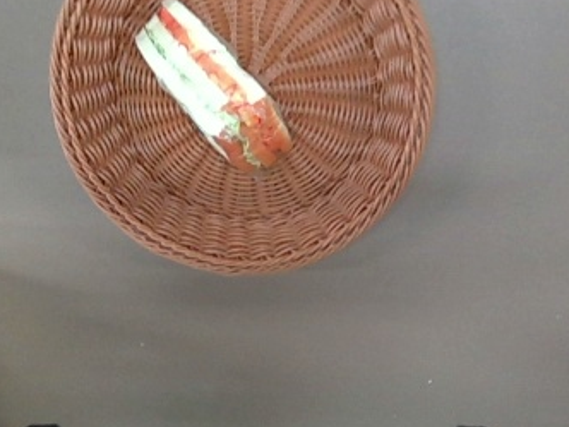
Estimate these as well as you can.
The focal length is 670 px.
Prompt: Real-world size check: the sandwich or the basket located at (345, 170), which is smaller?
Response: sandwich

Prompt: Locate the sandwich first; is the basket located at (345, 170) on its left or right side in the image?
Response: right

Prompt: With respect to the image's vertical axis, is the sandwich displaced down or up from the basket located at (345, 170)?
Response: up

